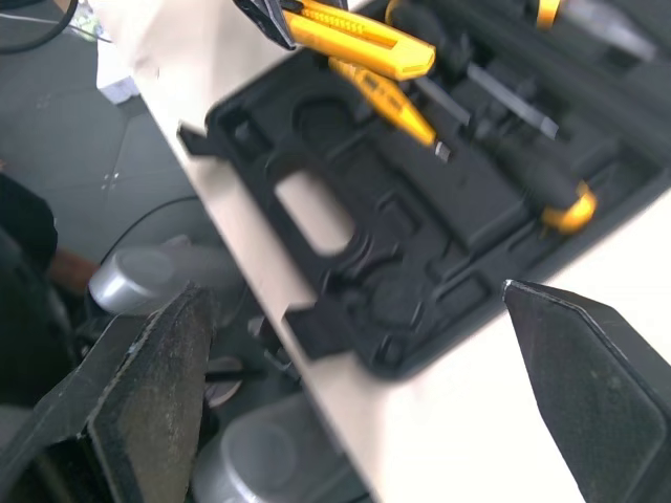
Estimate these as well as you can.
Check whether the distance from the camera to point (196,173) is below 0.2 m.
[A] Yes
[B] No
B
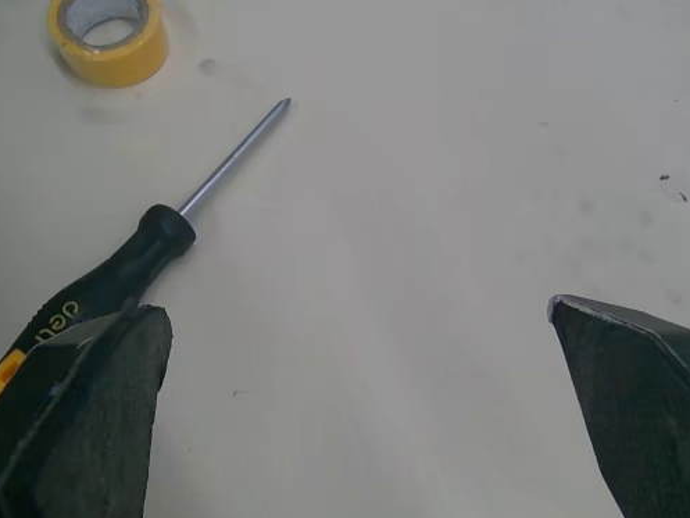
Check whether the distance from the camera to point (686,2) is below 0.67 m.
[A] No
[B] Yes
B
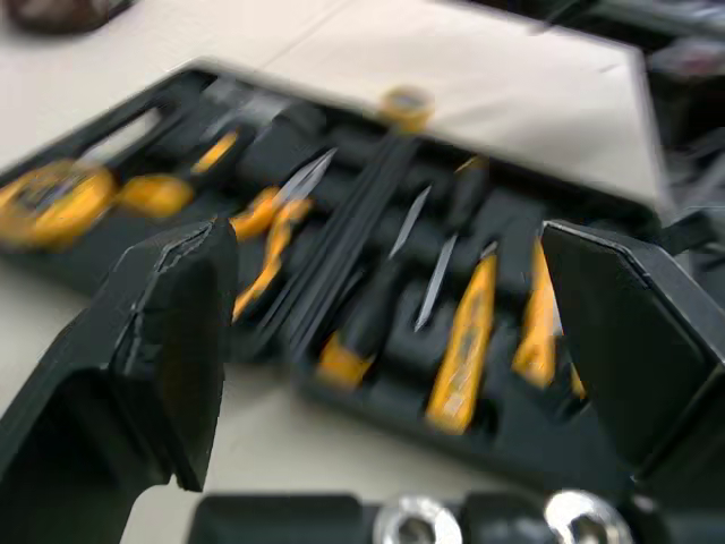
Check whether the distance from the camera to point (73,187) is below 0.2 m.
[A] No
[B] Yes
A
